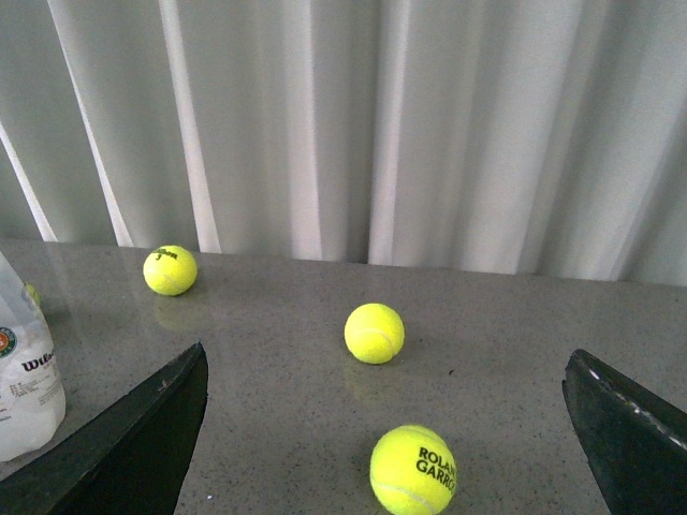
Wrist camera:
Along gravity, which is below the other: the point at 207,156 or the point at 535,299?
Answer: The point at 535,299.
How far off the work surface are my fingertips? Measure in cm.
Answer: Approximately 27 cm.
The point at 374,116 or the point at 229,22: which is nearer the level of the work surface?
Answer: The point at 374,116.
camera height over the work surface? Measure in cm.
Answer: Approximately 34 cm.
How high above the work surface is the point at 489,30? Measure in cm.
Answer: Approximately 33 cm.
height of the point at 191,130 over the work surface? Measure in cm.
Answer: Approximately 20 cm.
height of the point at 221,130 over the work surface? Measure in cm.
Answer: Approximately 20 cm.
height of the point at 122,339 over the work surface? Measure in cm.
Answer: Approximately 0 cm.
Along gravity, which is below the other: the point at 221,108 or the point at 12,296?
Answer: The point at 12,296.
